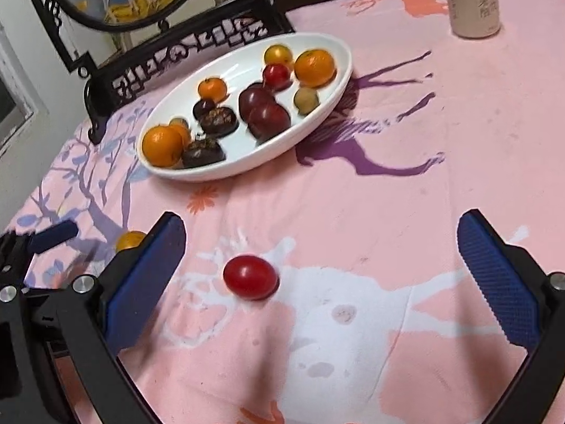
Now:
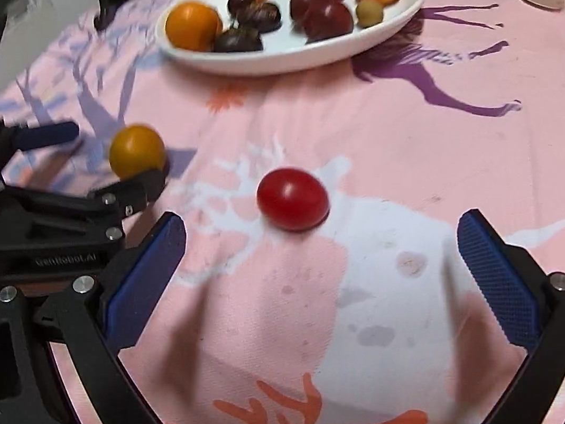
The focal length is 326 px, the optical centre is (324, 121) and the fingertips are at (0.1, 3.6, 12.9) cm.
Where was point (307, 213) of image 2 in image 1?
[260, 287]
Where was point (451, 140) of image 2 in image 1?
[378, 206]
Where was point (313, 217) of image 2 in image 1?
[267, 288]
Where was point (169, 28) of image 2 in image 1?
[145, 150]
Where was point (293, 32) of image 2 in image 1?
[247, 131]
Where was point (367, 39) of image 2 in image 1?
[305, 127]
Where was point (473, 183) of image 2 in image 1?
[396, 240]
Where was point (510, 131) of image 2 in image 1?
[432, 185]
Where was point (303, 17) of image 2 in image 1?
[248, 121]
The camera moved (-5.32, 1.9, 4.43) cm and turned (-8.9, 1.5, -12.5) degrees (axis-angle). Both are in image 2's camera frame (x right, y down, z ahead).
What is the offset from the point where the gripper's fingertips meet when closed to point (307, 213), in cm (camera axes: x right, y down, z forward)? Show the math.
Same point in image 1: (260, 287)
Lens distortion: too large to triangulate
Estimated depth ≈ 14.1 cm
Right of the camera = (x - centre x) × depth / focal length = (307 - 324) × 14.1 / 326 = -0.7 cm
Down from the camera = (y - centre y) × depth / focal length = (213 - 121) × 14.1 / 326 = 4.0 cm
From the fingertips = (right, down, depth) - fingertips = (-0.7, 4.0, 14.1) - (0.1, 3.6, 12.9) = (-0.8, 0.4, 1.2) cm
Between the fingers? maybe
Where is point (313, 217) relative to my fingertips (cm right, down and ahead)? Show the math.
Same point in image 1: (267, 288)
Lens distortion: too large to triangulate
Estimated depth ≈ 14.3 cm
Right of the camera = (x - centre x) × depth / focal length = (313 - 324) × 14.3 / 326 = -0.5 cm
Down from the camera = (y - centre y) × depth / focal length = (217 - 121) × 14.3 / 326 = 4.2 cm
From the fingertips = (right, down, depth) - fingertips = (-0.5, 4.2, 14.3) - (0.1, 3.6, 12.9) = (-0.6, 0.6, 1.4) cm
Between the fingers? maybe
